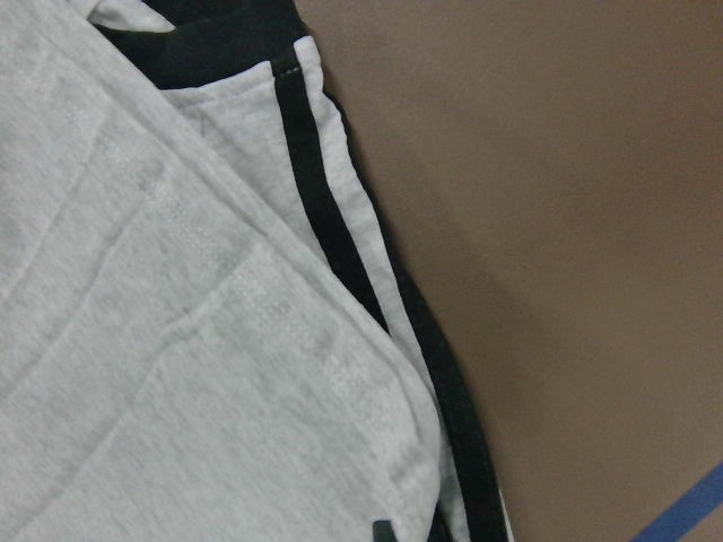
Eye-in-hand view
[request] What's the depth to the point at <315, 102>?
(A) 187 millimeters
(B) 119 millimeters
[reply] (A) 187 millimeters
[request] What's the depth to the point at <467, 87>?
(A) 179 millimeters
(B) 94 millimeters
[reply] (A) 179 millimeters
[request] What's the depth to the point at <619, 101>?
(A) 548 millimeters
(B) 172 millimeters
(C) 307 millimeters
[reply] (B) 172 millimeters
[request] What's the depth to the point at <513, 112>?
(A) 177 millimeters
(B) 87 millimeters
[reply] (A) 177 millimeters
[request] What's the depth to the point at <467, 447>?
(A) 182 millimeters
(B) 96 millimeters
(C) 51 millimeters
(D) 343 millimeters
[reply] (A) 182 millimeters
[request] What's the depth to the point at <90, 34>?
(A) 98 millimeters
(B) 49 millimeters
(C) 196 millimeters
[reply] (C) 196 millimeters
